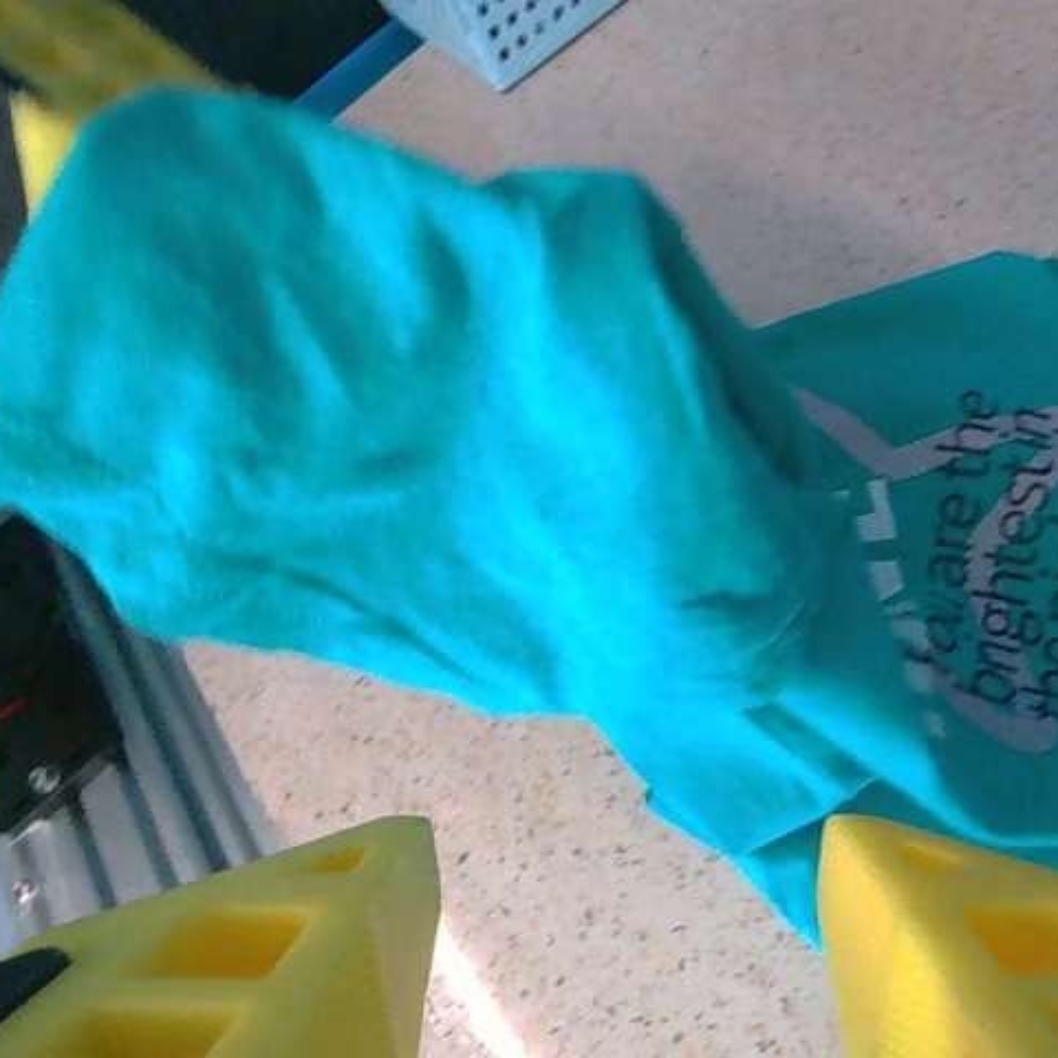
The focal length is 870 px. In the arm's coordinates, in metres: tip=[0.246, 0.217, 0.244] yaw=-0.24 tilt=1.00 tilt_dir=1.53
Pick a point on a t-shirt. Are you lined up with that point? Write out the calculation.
T-shirt: at (567, 486)
Where the gripper would land if it went straight down: (827, 969)
Gap right in the picture: about -0.022 m
Gap up in the picture: about 0.074 m
Picture right, in the arm's axes = (cos(yaw), sin(yaw)) = (cos(-0.24), sin(-0.24)) = (0.971, -0.238)
Picture up, in the arm's axes = (-sin(yaw), cos(yaw)) = (0.238, 0.971)
Move = gap right * picture right + gap up * picture up = -0.022 * (0.971, -0.238) + 0.074 * (0.238, 0.971) = (-0.004, 0.077) m
Goal = tip + move = (0.246, 0.217) + (-0.004, 0.077) = (0.242, 0.294) m
Length of the move = sqrt((-0.004)^2 + 0.077^2) = 0.077 m
Lined up (within 0.02 m)? 0.077 >= 0.02, so no
